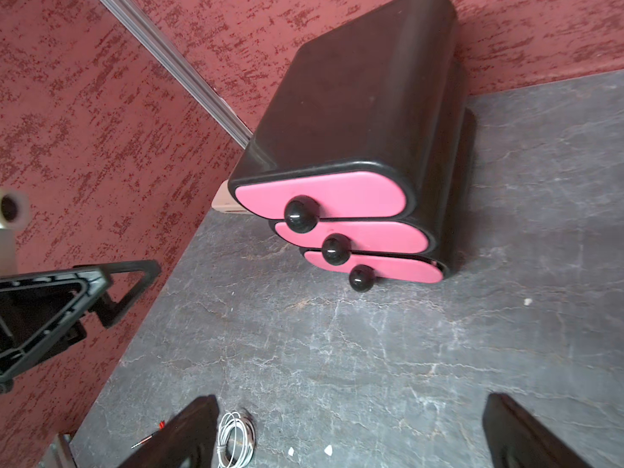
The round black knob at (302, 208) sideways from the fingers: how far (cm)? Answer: 3.8 centimetres to the left
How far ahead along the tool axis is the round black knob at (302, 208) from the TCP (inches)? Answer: about 6.4 inches
